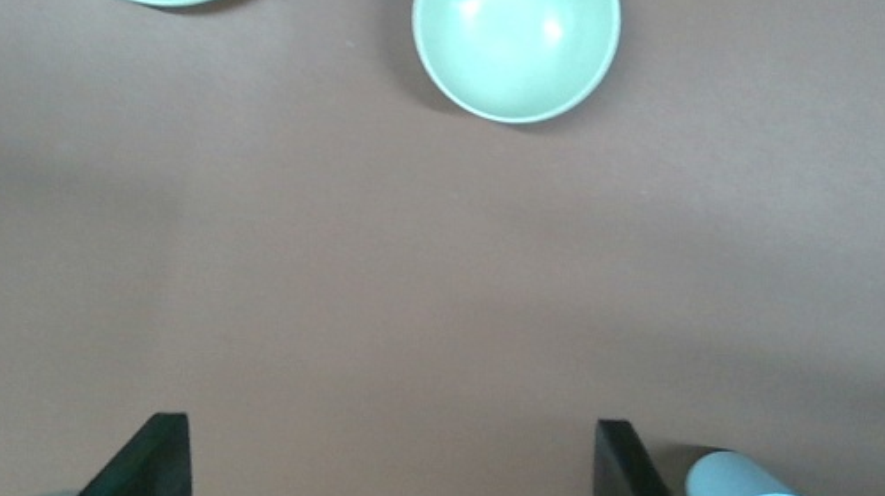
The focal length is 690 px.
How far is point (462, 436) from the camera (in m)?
0.546
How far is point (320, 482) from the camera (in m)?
0.548
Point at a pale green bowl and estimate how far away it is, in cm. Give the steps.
Position in the image: (515, 13)
Endpoints: (414, 17), (619, 17)
Size in pixels = 619 - 414 = 205 px
Physical size ≈ 13.5 cm
Distance from the camera = focal length × physical size / size in pixels = 690 × 13.5 / 205 = 45.4 cm
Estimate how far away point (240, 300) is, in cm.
52.7
